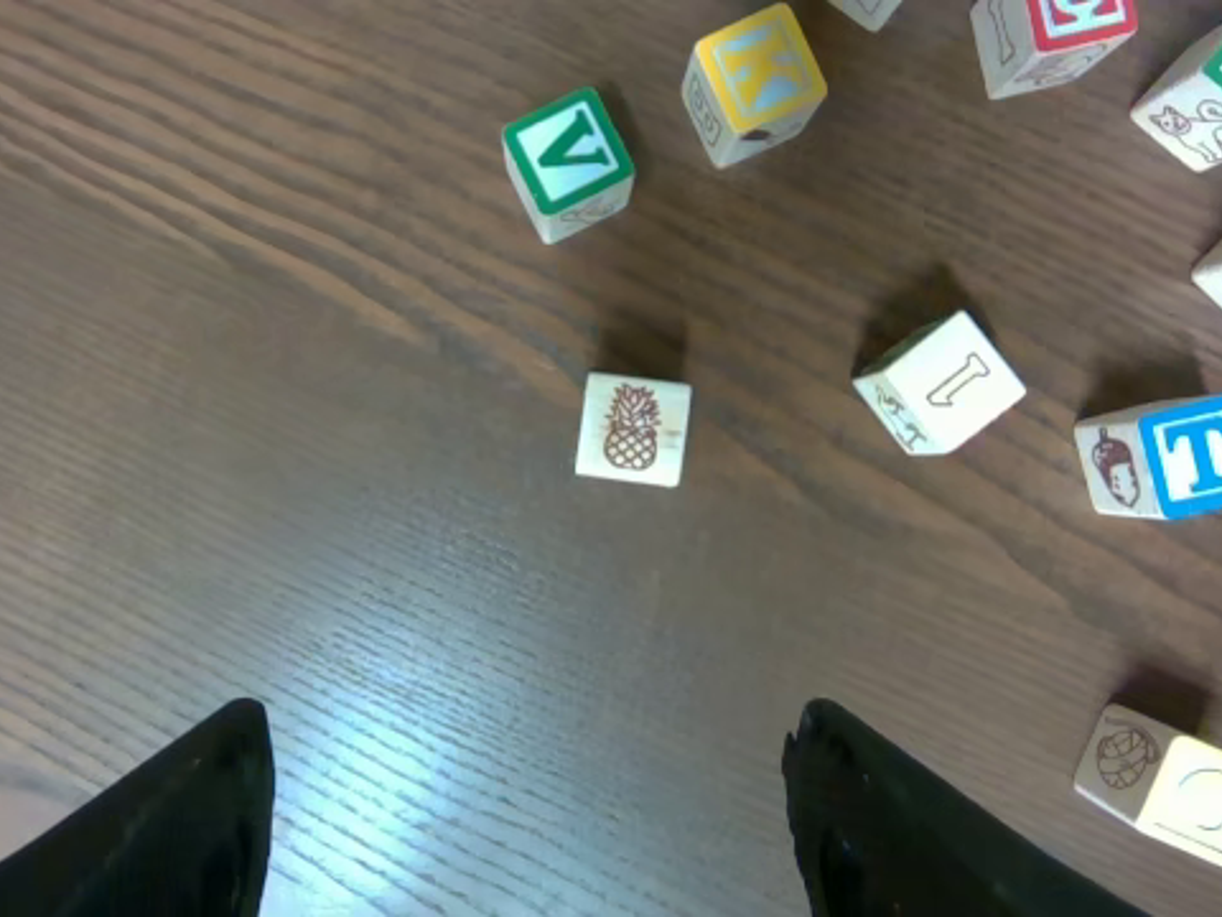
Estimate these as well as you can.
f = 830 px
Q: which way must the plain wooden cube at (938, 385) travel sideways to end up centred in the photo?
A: Left.
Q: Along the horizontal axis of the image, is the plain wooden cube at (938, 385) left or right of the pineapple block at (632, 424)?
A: Right.
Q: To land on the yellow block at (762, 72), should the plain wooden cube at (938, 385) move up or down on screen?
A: Up.
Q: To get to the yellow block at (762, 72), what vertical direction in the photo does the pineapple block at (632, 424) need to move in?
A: Up.
